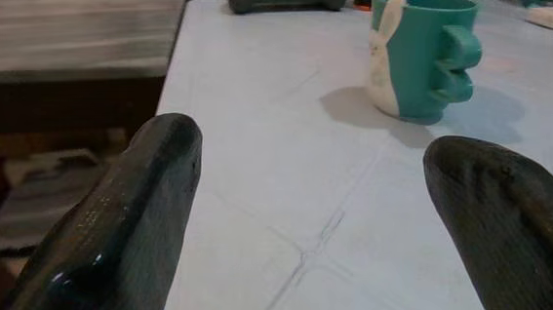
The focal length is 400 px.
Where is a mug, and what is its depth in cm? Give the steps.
Position in the image: (419, 53)
Edges: (370, 54), (479, 61)
Size in the image = sqrt((479 - 370)**2 + (61 - 54)**2) = 109 px
Physical size ~ 8.4 cm
Depth = focal length * physical size / size in the image = 400 * 8.4 / 109 = 30.8 cm
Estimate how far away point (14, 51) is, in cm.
45.3
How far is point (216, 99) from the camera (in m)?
0.359
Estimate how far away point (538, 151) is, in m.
0.300
